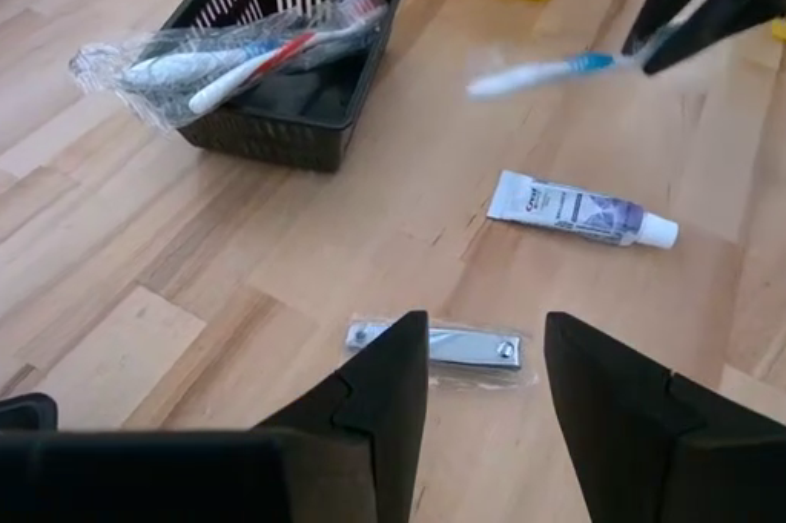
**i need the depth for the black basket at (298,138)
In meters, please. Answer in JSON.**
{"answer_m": 0.249}

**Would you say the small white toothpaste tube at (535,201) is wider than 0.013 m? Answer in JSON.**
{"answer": true}

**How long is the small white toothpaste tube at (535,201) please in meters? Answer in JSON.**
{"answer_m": 0.101}

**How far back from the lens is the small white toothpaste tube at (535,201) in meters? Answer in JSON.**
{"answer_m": 0.277}

